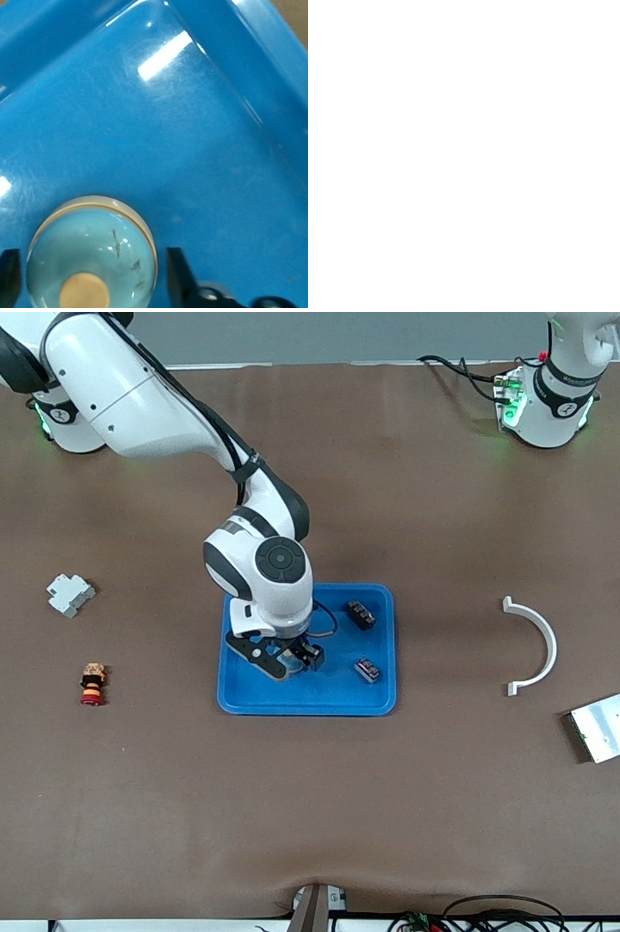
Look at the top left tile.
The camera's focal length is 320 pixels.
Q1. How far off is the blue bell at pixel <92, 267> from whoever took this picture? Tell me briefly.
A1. About 130 millimeters.

